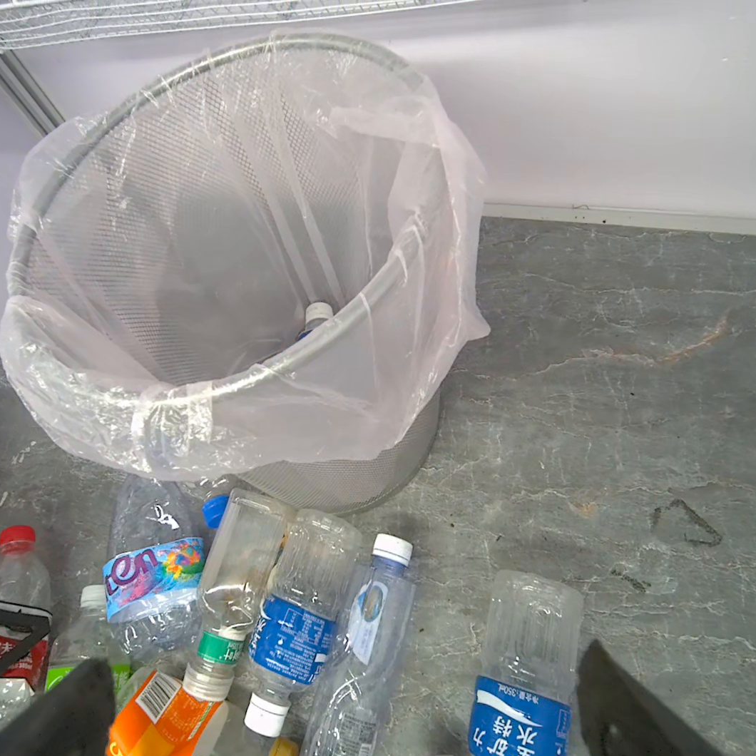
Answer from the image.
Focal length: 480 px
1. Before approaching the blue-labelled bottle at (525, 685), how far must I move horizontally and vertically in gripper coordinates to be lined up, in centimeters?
Move 12.5 centimetres to the right and 21.4 centimetres down.
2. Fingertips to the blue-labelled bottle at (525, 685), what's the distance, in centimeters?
About 29.0 centimetres straight-line.
